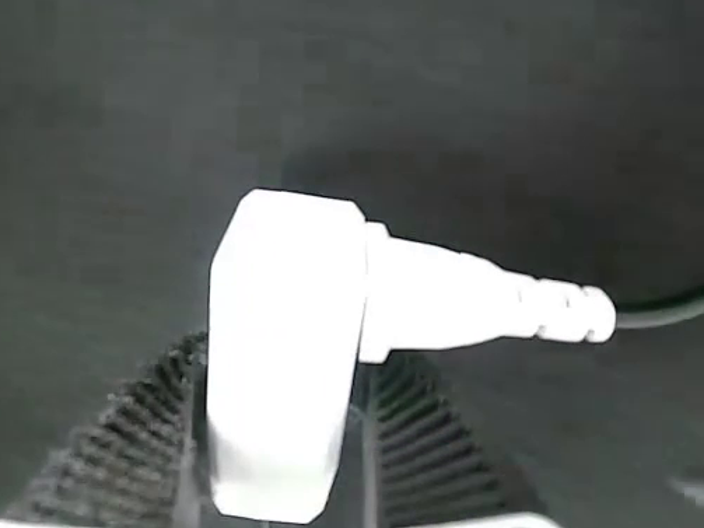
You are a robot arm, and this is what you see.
Is the distance from the camera to point (x=703, y=478) smaller than the distance from the camera to point (x=136, y=185)?
No.
How much is the distance from point (x=700, y=231) to point (x=241, y=471)? In millimeters, please. A rough figure will do. Digits only.
92
Tell me the distance between the camera and point (x=700, y=231). In millimeters, please. A rough figure will do. Digits only.
119
quick check: point (x=241, y=471) or point (x=637, y=373) closer to cam?
point (x=241, y=471)
